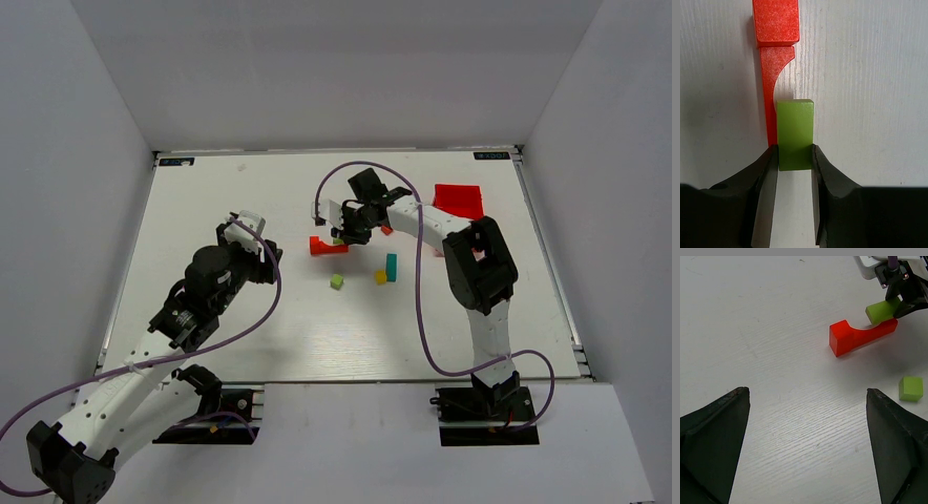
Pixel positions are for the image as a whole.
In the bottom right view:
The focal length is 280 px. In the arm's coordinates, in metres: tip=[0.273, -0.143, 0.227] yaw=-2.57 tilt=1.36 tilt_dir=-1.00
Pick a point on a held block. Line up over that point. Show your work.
Held block: pixel (881, 310)
Spot straight below the gripper: (811, 456)
Error right in the image ≈ 0.094 m
Error up in the image ≈ 0.185 m
Image right, in the arm's axes = (cos(yaw), sin(yaw)) = (cos(-2.57), sin(-2.57)) = (-0.841, -0.541)
Image up, in the arm's axes = (-sin(yaw), cos(yaw)) = (0.541, -0.841)
Move = error right · image right + error up · image up = 0.094 · (-0.841, -0.541) + 0.185 · (0.541, -0.841) = (0.021, -0.206) m
Goal = tip + move = (0.273, -0.143) + (0.021, -0.206) = (0.294, -0.349) m
Length of the move = √(0.021² + (-0.206)²) = 0.207 m
Already lined up (within 0.02 m)? 0.207 ≥ 0.02, so no
